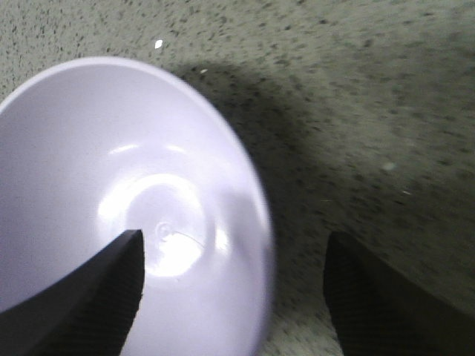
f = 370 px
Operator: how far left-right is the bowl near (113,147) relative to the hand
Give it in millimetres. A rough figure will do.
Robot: left 58
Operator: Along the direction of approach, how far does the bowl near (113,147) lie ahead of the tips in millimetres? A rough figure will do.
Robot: 65
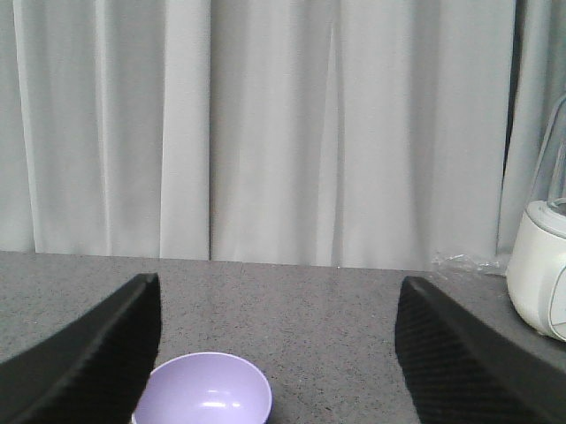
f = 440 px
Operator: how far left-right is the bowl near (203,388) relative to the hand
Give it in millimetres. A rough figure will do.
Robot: left 84
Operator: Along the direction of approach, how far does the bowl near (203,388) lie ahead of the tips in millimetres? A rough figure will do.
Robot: 277
